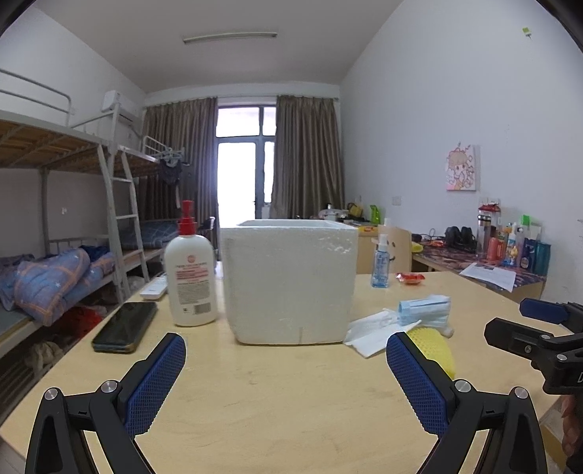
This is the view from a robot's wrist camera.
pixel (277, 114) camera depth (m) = 3.6
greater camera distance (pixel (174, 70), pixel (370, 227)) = pixel (174, 70)
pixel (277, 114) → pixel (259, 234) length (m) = 3.9
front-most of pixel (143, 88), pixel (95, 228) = pixel (95, 228)
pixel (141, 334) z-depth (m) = 0.3
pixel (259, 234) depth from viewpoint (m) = 0.3
